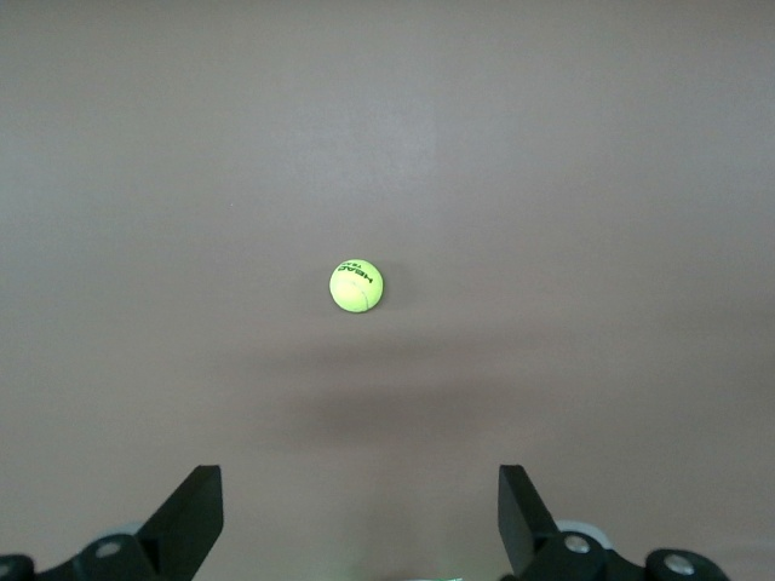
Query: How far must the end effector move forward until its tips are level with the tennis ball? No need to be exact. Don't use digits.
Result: Forty-one centimetres.
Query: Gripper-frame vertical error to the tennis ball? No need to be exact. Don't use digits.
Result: Five centimetres up.
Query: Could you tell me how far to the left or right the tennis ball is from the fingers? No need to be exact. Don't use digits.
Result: Three centimetres to the left.
